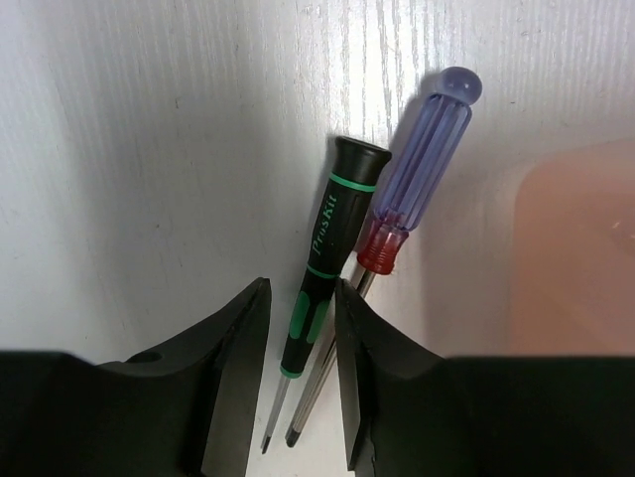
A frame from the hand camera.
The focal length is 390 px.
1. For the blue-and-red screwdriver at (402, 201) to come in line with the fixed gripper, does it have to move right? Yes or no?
no
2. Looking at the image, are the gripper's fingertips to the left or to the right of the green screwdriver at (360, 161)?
left
